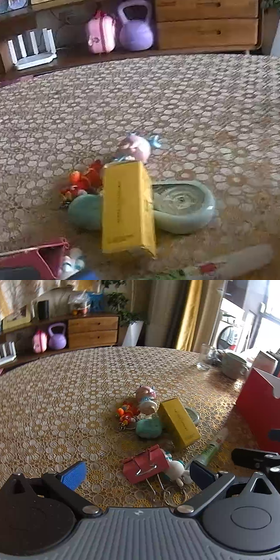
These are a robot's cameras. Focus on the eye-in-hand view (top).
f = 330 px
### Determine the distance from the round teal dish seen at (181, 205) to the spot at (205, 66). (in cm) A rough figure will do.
Around 34 centimetres.

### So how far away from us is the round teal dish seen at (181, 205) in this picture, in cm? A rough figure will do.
Around 26 centimetres.

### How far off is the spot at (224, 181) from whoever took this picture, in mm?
Around 303 millimetres.

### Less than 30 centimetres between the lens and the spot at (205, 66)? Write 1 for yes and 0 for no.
0

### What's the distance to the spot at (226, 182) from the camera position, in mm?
Around 302 millimetres.

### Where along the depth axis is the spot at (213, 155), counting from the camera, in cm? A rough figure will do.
Around 34 centimetres.

